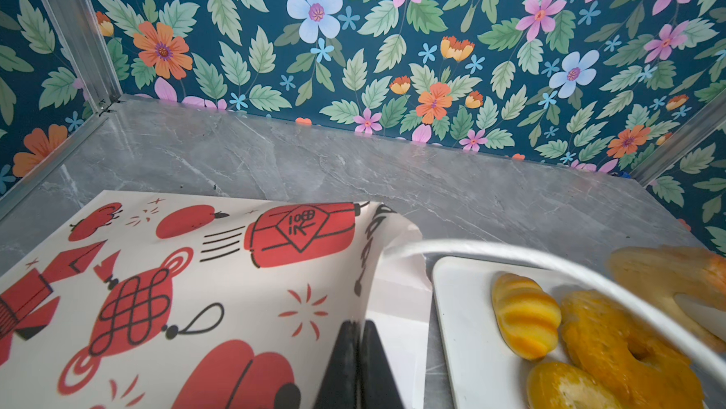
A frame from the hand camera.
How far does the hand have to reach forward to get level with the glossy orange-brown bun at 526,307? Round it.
15 cm
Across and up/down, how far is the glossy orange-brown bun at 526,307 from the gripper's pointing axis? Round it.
right: 19 cm and down: 17 cm
